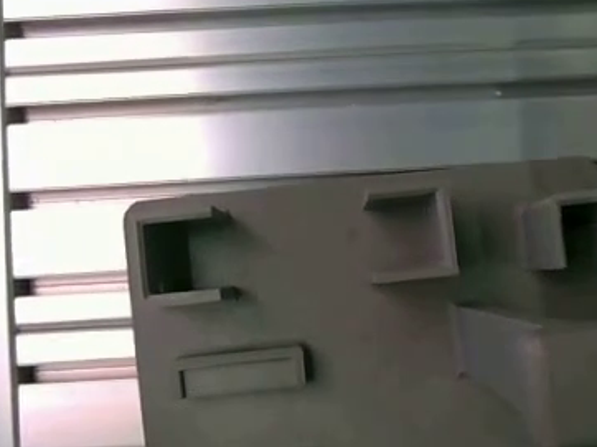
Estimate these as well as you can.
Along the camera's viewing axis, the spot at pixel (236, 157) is 30.3cm out.
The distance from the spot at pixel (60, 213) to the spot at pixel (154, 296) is 7.9cm.
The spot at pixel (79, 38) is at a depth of 31.1cm.
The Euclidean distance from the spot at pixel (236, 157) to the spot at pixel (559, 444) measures 19.6cm.
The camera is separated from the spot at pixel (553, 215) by 25.0cm.
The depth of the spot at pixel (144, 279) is 25.7cm.
